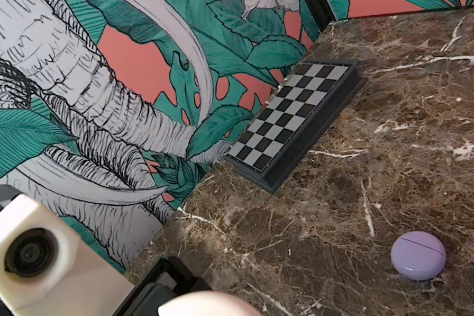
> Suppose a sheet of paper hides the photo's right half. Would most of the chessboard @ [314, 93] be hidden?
Yes.
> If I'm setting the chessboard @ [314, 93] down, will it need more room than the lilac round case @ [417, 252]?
Yes.
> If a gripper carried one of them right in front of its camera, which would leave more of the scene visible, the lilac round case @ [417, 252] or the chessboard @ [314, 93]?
The lilac round case.
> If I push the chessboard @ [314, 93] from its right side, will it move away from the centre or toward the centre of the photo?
Toward the centre.
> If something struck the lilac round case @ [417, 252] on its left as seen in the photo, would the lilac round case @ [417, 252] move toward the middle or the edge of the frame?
The edge.
